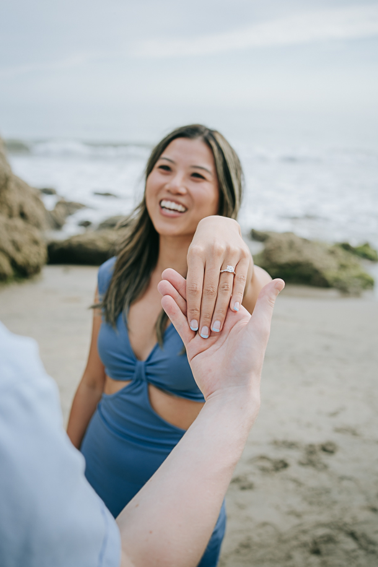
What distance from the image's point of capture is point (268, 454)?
4.05 metres

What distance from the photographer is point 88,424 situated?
8.10 feet

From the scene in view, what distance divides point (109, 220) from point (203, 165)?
11403 millimetres

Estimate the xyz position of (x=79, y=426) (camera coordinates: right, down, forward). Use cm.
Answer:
(-60, 79, 250)

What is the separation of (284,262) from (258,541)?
7.30 m

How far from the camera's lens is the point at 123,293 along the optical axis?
236cm

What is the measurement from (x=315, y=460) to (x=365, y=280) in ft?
21.1

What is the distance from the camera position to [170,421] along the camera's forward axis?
206 cm

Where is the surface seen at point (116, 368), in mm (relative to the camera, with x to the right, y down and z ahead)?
(-347, 409, 2182)

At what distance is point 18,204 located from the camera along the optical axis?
9.14 meters

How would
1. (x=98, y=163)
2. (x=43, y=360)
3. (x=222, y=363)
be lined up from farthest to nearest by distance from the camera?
(x=98, y=163) → (x=43, y=360) → (x=222, y=363)

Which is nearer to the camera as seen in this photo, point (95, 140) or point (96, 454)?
point (96, 454)

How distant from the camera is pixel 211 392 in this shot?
1143 millimetres

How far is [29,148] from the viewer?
3102cm

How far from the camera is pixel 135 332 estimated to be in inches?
87.6

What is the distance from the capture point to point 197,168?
7.57ft

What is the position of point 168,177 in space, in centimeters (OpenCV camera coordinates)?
(-11, -55, 235)

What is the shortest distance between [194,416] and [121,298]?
2.31 feet

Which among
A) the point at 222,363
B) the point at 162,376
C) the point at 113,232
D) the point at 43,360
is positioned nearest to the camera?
the point at 222,363

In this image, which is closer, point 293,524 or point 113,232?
point 293,524

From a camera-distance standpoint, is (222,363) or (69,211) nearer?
(222,363)

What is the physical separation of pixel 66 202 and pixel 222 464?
52.7 ft

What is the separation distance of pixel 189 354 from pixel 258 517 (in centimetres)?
256
